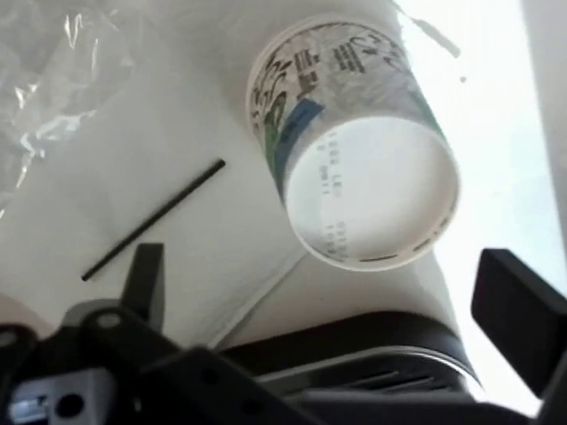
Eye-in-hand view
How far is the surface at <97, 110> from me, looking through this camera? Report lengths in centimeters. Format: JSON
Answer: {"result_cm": 31.2}
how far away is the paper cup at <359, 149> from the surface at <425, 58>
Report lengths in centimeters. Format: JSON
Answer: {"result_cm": 13.7}
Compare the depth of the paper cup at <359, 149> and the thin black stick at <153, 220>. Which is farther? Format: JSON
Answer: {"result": "thin black stick"}
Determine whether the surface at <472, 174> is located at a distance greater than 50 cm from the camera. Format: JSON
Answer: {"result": false}
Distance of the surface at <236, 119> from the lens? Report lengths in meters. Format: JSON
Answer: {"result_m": 0.319}
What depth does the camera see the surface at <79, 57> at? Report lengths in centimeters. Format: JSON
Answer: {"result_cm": 29.9}
